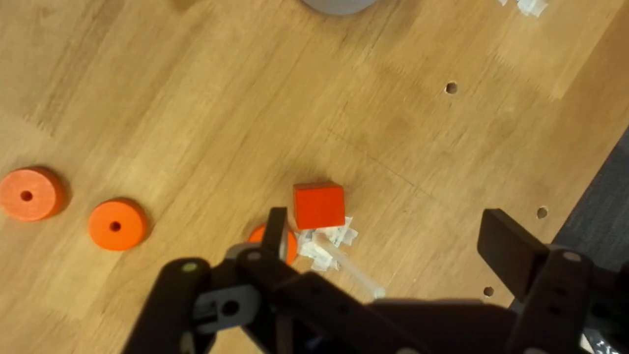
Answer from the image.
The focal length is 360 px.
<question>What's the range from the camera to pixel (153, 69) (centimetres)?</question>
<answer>25.0 cm</answer>
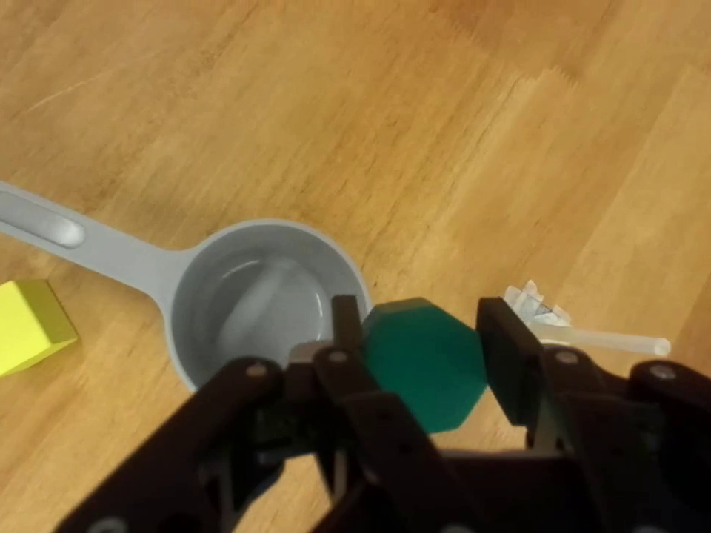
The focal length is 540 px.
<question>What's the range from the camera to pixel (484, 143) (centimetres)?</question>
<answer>32.0 cm</answer>
